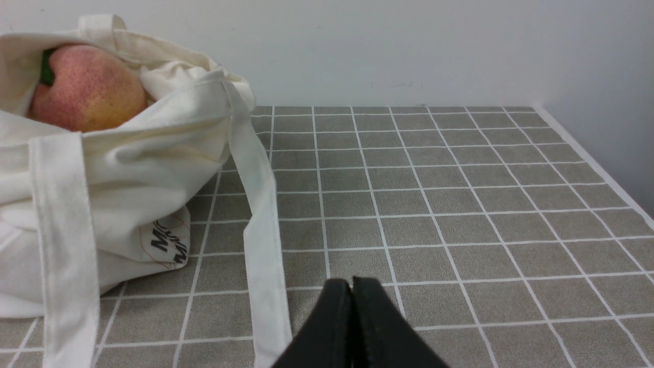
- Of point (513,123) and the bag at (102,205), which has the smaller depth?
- The bag at (102,205)
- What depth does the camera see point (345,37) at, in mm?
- Around 503 mm
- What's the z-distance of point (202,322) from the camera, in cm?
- Around 27.6 cm
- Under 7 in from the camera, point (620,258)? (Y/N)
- N
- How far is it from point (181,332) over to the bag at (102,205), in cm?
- Around 8.5 cm
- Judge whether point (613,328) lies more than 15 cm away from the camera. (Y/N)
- Y
